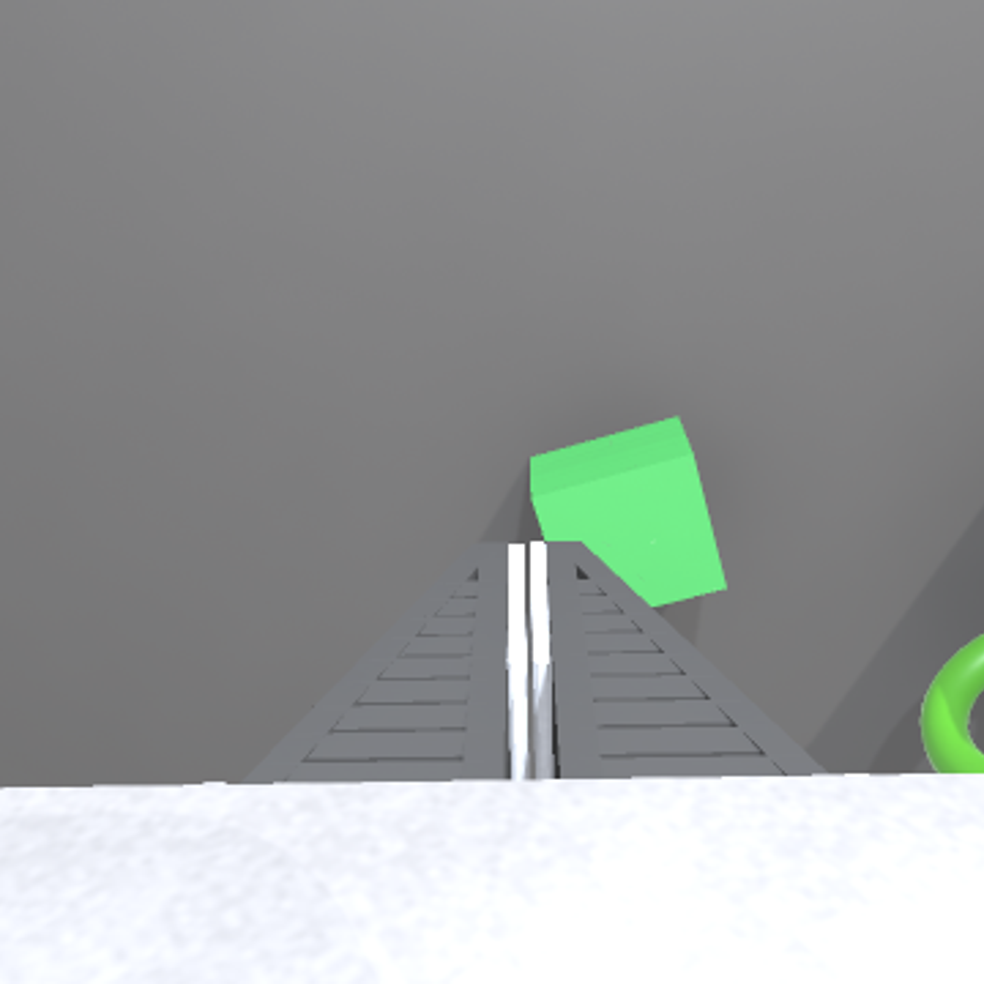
Relative to where the gripper currently aims, pixel (69,690) lies 117 mm left and 105 mm down.
Relative to where the gripper currently aims, pixel (468,211) lies 11 mm left and 18 mm up.
In the left-right direction, the block at pixel (632,509) is displaced from the claw by 25 mm right.
The block at pixel (632,509) is at a depth of 234 mm.
